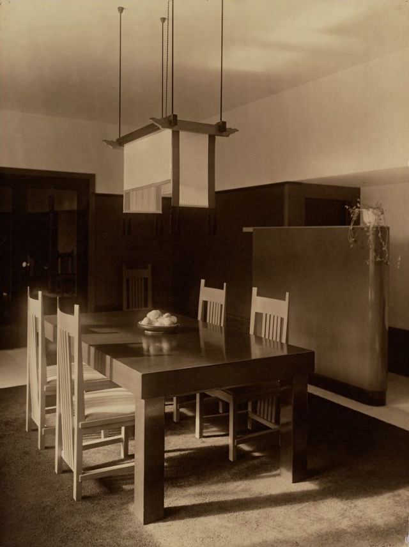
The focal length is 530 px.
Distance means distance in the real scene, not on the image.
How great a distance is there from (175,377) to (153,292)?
16.4 ft

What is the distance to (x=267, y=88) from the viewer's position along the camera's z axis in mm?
5508

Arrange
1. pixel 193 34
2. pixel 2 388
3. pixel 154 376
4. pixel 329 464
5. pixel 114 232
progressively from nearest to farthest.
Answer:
pixel 154 376
pixel 329 464
pixel 193 34
pixel 2 388
pixel 114 232

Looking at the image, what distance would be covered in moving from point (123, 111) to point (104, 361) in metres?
4.37

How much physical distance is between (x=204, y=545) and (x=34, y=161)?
5.51 m

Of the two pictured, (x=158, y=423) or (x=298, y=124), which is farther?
(x=298, y=124)

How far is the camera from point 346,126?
16.0ft

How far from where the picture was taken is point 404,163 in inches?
171

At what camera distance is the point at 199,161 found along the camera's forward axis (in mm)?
3289

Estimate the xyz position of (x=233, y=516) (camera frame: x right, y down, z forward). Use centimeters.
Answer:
(14, 121, 263)

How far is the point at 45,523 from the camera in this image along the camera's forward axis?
254 cm

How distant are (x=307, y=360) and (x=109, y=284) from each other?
4.67 m

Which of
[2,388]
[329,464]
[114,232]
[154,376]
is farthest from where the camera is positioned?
[114,232]

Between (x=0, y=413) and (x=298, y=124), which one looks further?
(x=298, y=124)

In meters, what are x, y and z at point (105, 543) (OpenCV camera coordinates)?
(-0.45, 1.22, 2.38)

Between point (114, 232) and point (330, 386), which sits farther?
point (114, 232)

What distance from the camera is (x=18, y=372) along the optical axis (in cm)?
546

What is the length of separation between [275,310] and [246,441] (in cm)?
87

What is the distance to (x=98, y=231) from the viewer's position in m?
7.18

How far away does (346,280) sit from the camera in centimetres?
465

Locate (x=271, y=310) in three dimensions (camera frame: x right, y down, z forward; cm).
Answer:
(46, 25, 361)

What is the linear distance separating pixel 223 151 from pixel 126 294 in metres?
2.26

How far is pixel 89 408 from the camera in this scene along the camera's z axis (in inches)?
113
